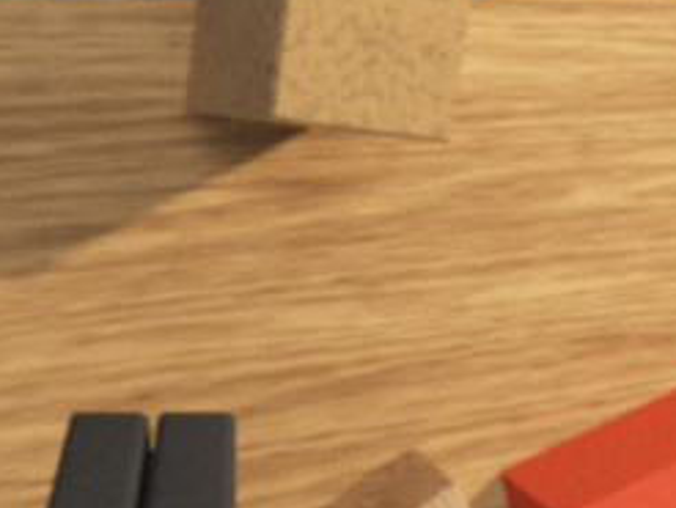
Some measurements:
From this vantage point, how far off is the point at (160, 70), in centimetres?
approx. 16.7 cm
From this vantage point, how far off is the point at (487, 53), in centimetres?
approx. 19.7 cm
From this vantage point, how far off is the point at (644, 363), in centimetres?
approx. 23.5 cm
From this vantage point, how far off is the point at (251, 339), in centimetres?
approx. 18.7 cm
